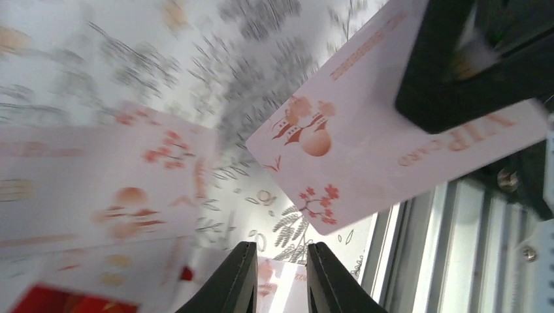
Prompt: Would choosing the pale pinkish-white credit card at 351,160 be an error if the request was for whichever of the pale pinkish-white credit card at 351,160 and the pale VIP card at 102,185 is further left in the image?
Response: Yes

Prompt: If sunlight bounced off a mirror at the pale VIP card at 102,185 and landed on the pale pinkish-white credit card at 351,160, which way in the frame would the reflected light travel, right or left?
Response: Right

